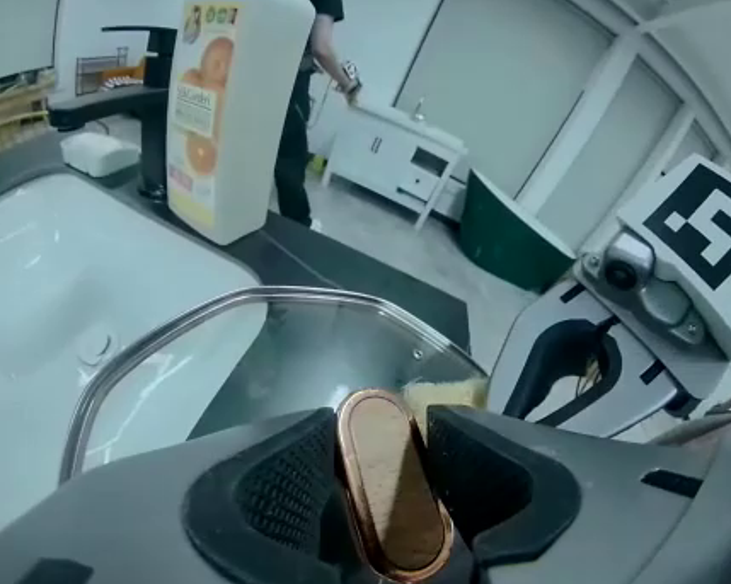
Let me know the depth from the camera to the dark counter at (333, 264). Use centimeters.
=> 27.0 centimeters
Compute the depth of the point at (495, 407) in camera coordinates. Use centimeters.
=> 12.9 centimeters
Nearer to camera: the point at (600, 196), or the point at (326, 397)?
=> The point at (326, 397)
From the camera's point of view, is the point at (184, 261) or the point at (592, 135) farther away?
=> The point at (592, 135)
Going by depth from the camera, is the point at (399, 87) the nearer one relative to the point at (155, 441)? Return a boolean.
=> False
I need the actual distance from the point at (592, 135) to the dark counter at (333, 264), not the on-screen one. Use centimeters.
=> 313.1 centimeters
